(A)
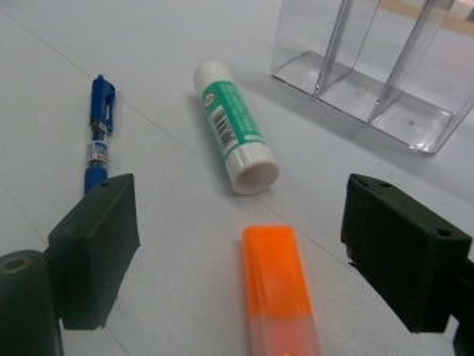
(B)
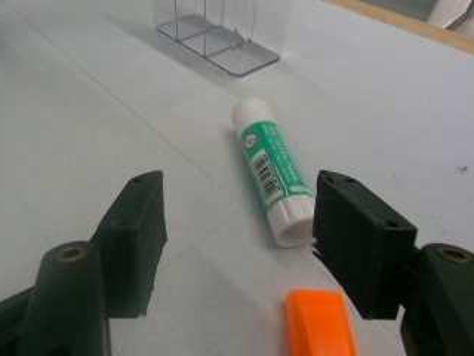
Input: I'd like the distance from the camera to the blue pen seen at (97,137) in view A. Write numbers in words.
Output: eighteen centimetres
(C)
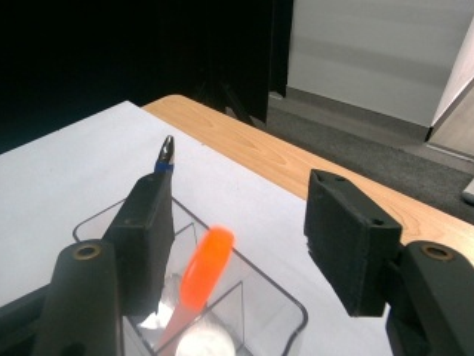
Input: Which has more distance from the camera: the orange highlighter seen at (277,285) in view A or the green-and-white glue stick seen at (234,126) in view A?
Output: the green-and-white glue stick
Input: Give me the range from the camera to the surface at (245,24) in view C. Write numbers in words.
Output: one hundred nineteen centimetres
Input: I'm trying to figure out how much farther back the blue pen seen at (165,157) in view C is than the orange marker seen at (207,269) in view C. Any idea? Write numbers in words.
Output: four centimetres
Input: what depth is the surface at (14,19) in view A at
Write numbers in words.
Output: twenty-nine centimetres
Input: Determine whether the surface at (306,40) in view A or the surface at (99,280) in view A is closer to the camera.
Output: the surface at (99,280) in view A
